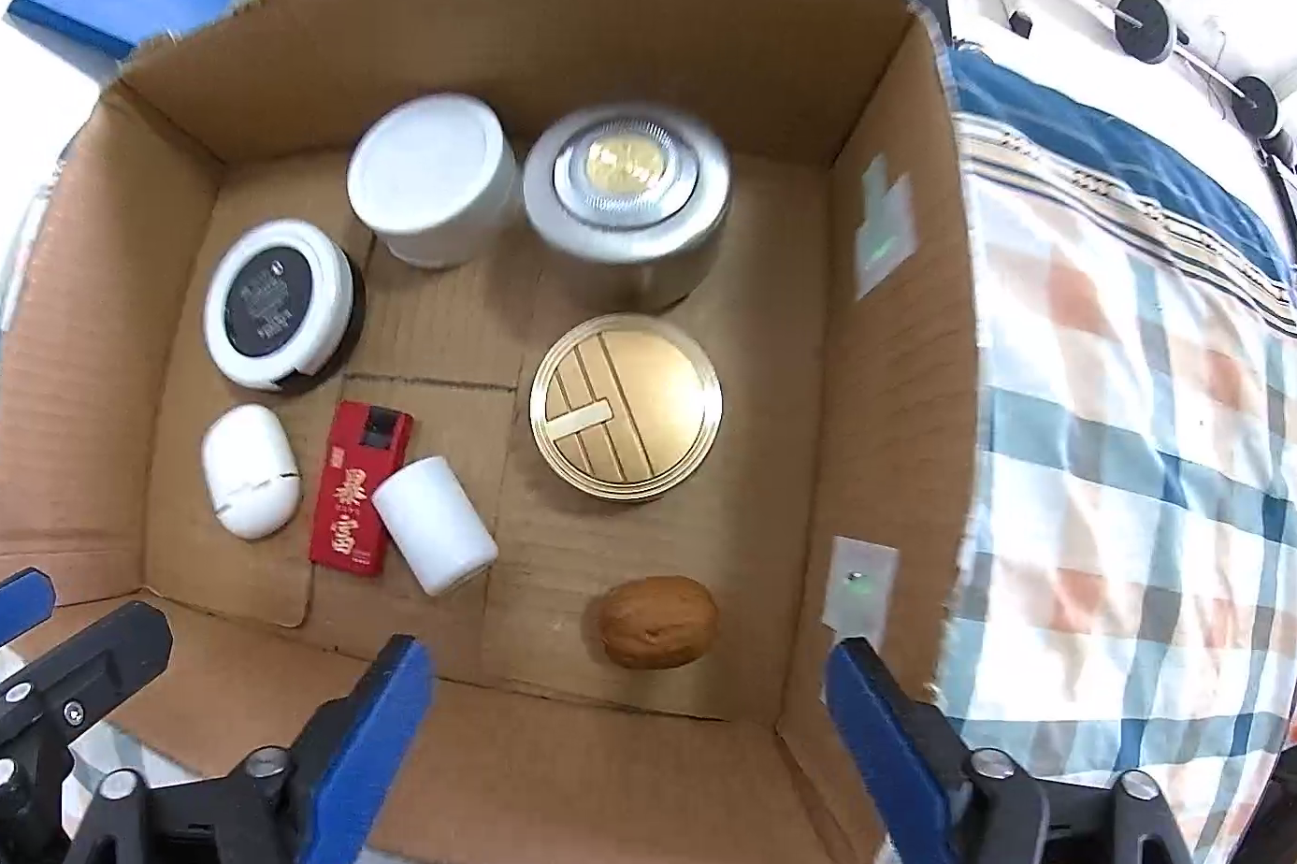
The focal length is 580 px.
The tipped white cup at (436,525) never gets reached by a sideways scan starting at the image centre if the scan goes which way, right or left?

Right.

If this photo were printed on thin paper and viewed from the printed side, on which side would the open cardboard box at (901,339) be: left or right?

Right.

